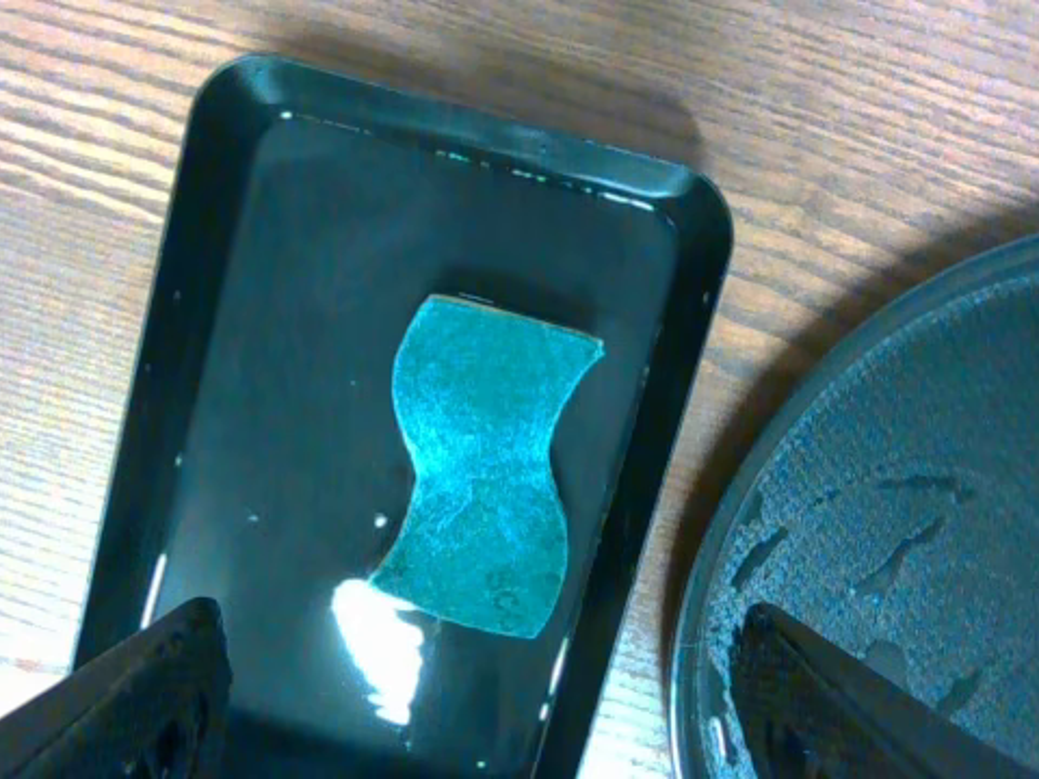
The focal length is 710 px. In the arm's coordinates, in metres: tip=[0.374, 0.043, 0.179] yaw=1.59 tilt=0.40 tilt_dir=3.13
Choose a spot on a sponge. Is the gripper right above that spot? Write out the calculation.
Sponge: pixel (481, 487)
Going straight down, the gripper lands at: (473, 457)
Gap right in the picture: about 0.003 m
Gap up in the picture: about -0.011 m
Picture right, in the arm's axes = (cos(yaw), sin(yaw)) = (cos(1.59), sin(1.59)) = (-0.019, 1.000)
Picture up, in the arm's axes = (-sin(yaw), cos(yaw)) = (-1.000, -0.019)
Move = gap right * picture right + gap up * picture up = 0.003 * (-0.019, 1.000) + (-0.011) * (-1.000, -0.019) = (0.011, 0.003) m
Target = tip + move = (0.374, 0.043) + (0.011, 0.003) = (0.385, 0.046) m
Distance to move = sqrt(0.011^2 + 0.003^2) = 0.011 m
Lined up (within 0.02 m)? 0.011 < 0.02, so yes
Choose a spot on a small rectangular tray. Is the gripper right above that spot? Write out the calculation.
Small rectangular tray: pixel (198, 390)
Going straight down, the gripper lands at: (473, 457)
Gap right in the picture: about -0.111 m
Gap up in the picture: about 0.022 m
Picture right, in the arm's axes = (cos(yaw), sin(yaw)) = (cos(1.59), sin(1.59)) = (-0.019, 1.000)
Picture up, in the arm's axes = (-sin(yaw), cos(yaw)) = (-1.000, -0.019)
Move = gap right * picture right + gap up * picture up = -0.111 * (-0.019, 1.000) + 0.022 * (-1.000, -0.019) = (-0.020, -0.111) m
Target = tip + move = (0.374, 0.043) + (-0.020, -0.111) = (0.354, -0.068) m
Distance to move = sqrt((-0.020)^2 + (-0.111)^2) = 0.113 m
Lined up (within 0.02 m)? 0.113 >= 0.02, so no
